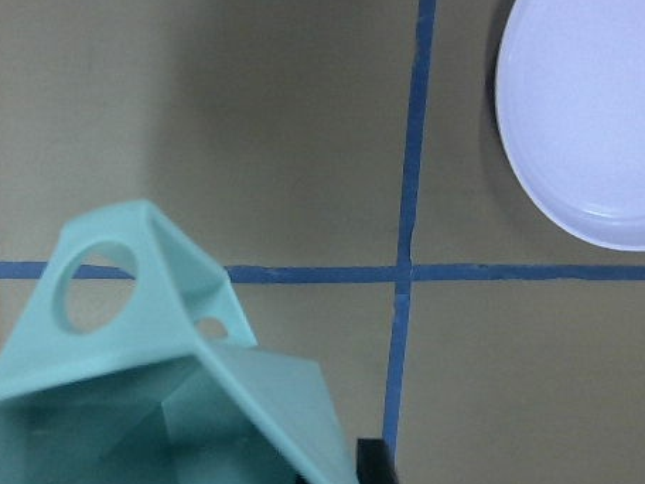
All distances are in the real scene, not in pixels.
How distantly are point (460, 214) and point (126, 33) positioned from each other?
21.7 cm

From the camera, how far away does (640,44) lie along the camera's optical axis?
397 millimetres

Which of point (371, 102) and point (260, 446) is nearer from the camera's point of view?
point (260, 446)

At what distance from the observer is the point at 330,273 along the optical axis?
39.4 cm

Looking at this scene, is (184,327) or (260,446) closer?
(184,327)

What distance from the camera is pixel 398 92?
37.8 centimetres

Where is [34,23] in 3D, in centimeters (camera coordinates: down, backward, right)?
(-11.3, -33.2, -14.8)

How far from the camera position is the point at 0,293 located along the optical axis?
1.175ft

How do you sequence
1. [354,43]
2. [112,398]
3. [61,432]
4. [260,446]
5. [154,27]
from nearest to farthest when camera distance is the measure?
[61,432] < [112,398] < [260,446] < [154,27] < [354,43]

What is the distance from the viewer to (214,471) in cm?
21.9

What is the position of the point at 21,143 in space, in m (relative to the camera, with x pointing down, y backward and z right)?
(-0.053, -0.344, -0.161)

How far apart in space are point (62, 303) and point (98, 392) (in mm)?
34

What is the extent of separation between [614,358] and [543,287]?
0.08 metres

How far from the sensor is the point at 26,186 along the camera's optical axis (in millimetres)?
349

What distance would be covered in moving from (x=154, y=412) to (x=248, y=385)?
9.5 cm

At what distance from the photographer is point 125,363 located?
13.5 cm

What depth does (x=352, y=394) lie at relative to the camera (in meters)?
0.41

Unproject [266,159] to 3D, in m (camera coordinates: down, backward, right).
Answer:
(-0.047, -0.372, -0.032)

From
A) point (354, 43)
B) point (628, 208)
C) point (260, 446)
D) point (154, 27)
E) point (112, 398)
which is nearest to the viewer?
point (112, 398)

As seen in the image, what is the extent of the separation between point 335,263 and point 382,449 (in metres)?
0.24

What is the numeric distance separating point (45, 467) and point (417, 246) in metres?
0.28

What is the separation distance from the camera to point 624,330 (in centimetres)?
44.3

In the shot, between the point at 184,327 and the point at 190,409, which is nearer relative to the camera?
the point at 184,327
